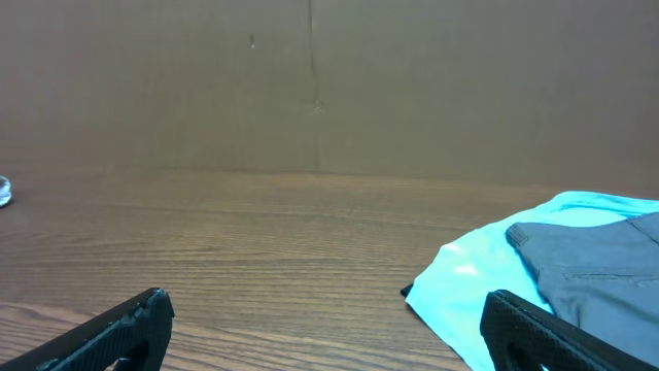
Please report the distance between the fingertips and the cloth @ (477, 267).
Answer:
331 millimeters
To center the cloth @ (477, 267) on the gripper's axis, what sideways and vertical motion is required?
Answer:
right: 167 millimeters, down: 169 millimeters
